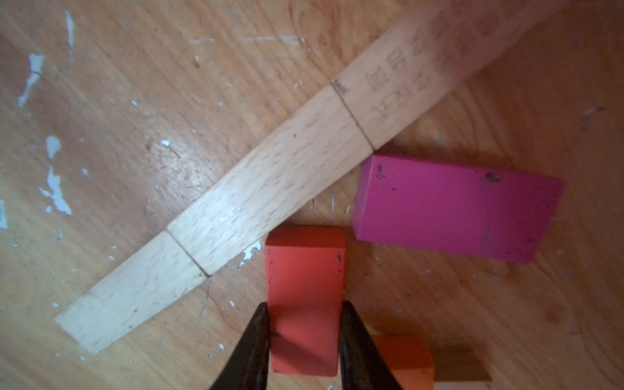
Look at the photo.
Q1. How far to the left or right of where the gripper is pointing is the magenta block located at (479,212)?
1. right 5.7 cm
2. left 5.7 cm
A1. 1. right 5.7 cm

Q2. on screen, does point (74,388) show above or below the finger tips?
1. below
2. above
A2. 1. below

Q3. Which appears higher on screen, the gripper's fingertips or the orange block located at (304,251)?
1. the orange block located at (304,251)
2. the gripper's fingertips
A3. 1. the orange block located at (304,251)

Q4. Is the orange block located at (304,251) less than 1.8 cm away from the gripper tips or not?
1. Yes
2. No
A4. 2. No

